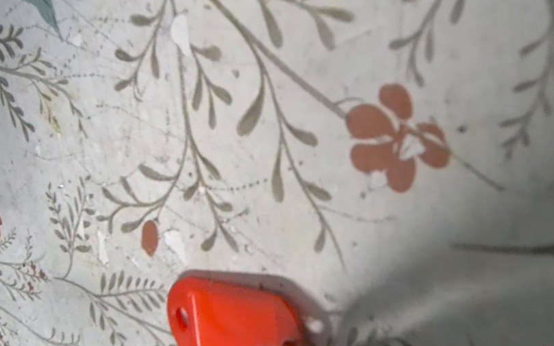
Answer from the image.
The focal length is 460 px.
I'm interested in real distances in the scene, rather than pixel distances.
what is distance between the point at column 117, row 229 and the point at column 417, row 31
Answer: approximately 10.6 cm
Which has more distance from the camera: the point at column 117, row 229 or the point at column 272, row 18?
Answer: the point at column 117, row 229
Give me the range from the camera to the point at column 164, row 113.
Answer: approximately 12.0 cm
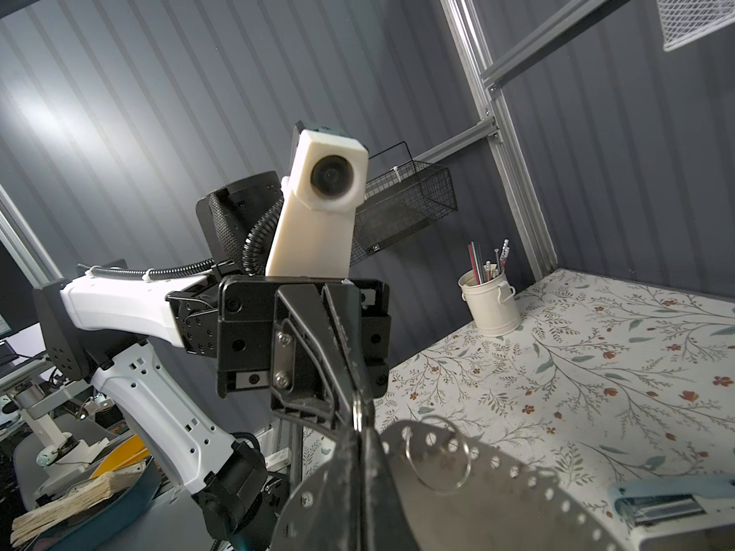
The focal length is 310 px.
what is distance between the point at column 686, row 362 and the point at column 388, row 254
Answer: approximately 52.4 cm
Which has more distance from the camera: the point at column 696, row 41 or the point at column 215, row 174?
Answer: the point at column 215, row 174
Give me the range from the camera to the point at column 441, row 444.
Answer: approximately 11.1 cm
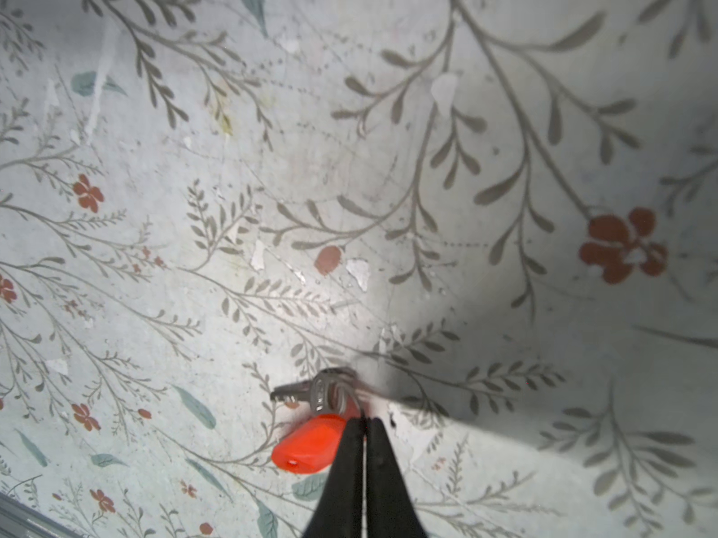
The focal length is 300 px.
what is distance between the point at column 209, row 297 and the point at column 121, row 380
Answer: approximately 7.8 cm
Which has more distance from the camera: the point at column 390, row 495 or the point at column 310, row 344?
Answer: the point at column 310, row 344
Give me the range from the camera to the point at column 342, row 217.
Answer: approximately 9.3 cm
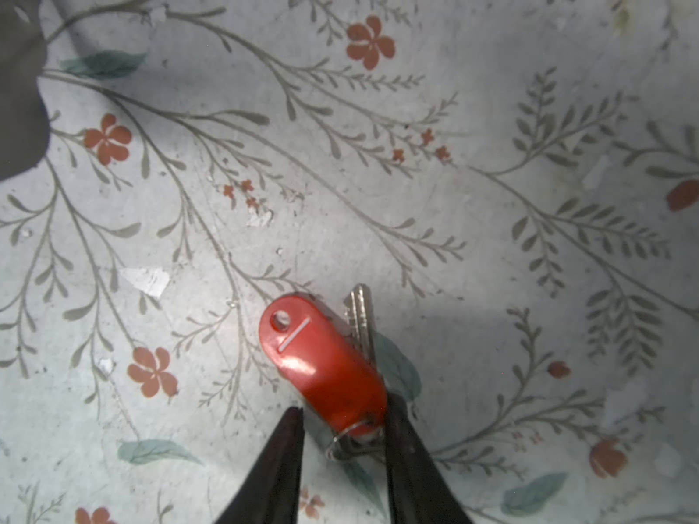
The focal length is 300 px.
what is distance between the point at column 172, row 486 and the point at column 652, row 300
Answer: approximately 17.1 cm
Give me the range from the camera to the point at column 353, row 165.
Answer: approximately 9.2 cm
